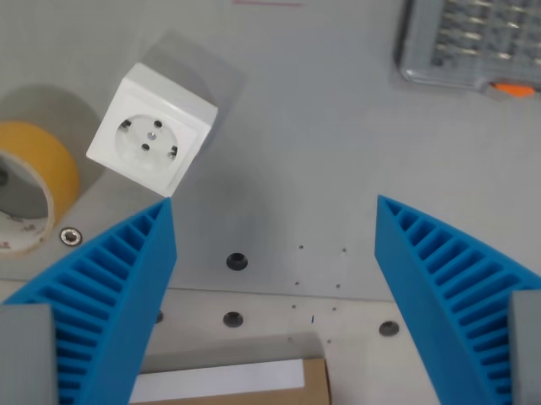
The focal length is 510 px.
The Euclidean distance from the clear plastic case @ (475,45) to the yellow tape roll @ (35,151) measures 30 cm.
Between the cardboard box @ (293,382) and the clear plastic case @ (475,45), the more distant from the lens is the cardboard box.
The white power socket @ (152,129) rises 5 cm from the work surface.
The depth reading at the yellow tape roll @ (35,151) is 35 cm.
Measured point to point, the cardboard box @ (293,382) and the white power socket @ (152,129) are 25 cm apart.
